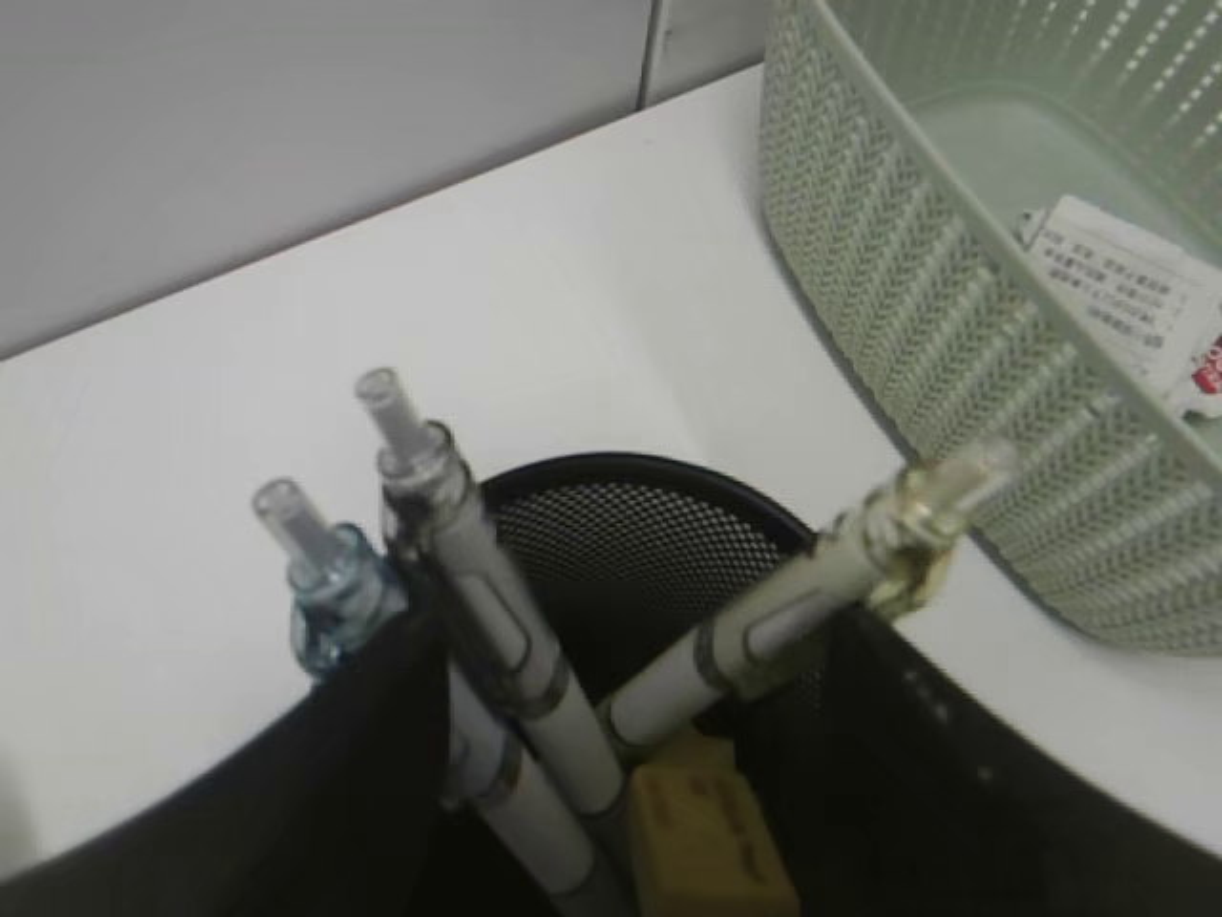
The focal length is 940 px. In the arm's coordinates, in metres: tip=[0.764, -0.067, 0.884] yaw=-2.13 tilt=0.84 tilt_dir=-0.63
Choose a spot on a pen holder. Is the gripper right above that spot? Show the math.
Pen holder: pixel (650, 554)
Spot straight below the gripper: (608, 747)
Gap right in the picture ~ 0.006 m
Gap up in the picture ~ 0.030 m
Picture right, in the arm's axes = (cos(yaw), sin(yaw)) = (cos(-2.13), sin(-2.13)) = (-0.531, -0.848)
Picture up, in the arm's axes = (-sin(yaw), cos(yaw)) = (0.848, -0.531)
Move = gap right * picture right + gap up * picture up = 0.006 * (-0.531, -0.848) + 0.030 * (0.848, -0.531) = (0.022, -0.021) m
Goal = tip + move = (0.764, -0.067) + (0.022, -0.021) = (0.786, -0.088) m
Distance to move = sqrt(0.022**2 + (-0.021)**2) = 0.030 m
Lined up (within 0.02 m)? 0.030 >= 0.02, so no
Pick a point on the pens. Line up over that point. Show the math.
Pens: pixel (506, 652)
Spot straight below the gripper: (608, 747)
Gap right in the picture ~ -0.017 m
Gap up in the picture ~ 0.010 m
Picture right, in the arm's axes = (cos(yaw), sin(yaw)) = (cos(-2.13), sin(-2.13)) = (-0.531, -0.848)
Picture up, in the arm's axes = (-sin(yaw), cos(yaw)) = (0.848, -0.531)
Move = gap right * picture right + gap up * picture up = -0.017 * (-0.531, -0.848) + 0.010 * (0.848, -0.531) = (0.018, 0.009) m
Goal = tip + move = (0.764, -0.067) + (0.018, 0.009) = (0.782, -0.058) m
Distance to move = sqrt(0.018**2 + 0.009**2) = 0.02012 m
Lined up to begin with (within 0.02 m)? 0.02012 >= 0.02, so no
